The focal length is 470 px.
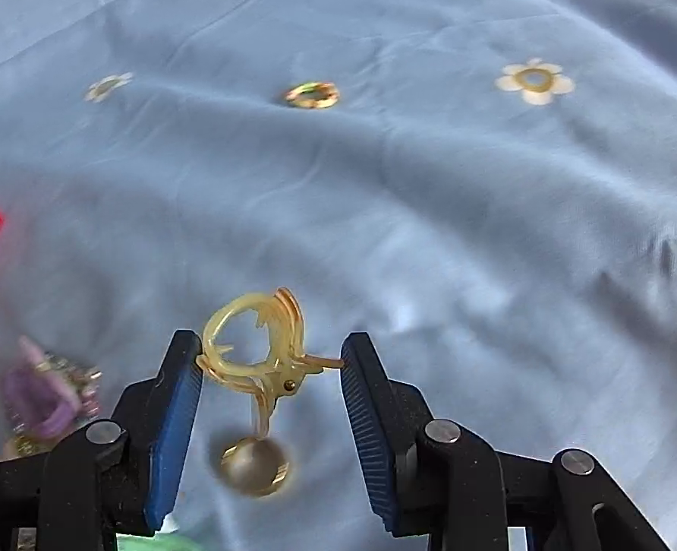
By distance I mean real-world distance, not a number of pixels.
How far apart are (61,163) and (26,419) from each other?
19.4 cm

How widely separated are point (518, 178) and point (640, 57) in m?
0.191

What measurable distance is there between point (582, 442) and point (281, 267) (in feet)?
0.457

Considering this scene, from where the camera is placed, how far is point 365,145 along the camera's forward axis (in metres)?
0.216

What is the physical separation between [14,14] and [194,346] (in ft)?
1.648

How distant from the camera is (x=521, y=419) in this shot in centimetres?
14.3

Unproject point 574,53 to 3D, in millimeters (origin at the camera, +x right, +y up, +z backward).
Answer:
(161, 137, -254)

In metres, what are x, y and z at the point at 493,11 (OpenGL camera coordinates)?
(0.124, 0.191, -0.296)

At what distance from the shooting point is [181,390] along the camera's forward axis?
95 mm

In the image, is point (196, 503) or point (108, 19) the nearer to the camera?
point (196, 503)

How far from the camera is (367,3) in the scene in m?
0.320

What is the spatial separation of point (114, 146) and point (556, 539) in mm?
324

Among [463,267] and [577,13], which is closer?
[463,267]

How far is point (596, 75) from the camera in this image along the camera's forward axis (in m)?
0.235

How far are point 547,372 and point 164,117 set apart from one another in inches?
10.67

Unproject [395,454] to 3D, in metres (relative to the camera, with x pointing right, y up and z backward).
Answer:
(0.011, -0.032, -0.080)

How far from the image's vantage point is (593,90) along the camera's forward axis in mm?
226

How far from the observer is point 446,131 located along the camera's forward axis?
213 millimetres

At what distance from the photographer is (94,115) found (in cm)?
32.0

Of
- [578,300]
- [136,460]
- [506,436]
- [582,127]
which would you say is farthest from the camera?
[582,127]

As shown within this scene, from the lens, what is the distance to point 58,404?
0.580 ft

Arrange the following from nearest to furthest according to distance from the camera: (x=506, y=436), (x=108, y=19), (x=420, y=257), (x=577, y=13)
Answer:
(x=506, y=436) < (x=420, y=257) < (x=577, y=13) < (x=108, y=19)

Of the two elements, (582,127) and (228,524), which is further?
(582,127)
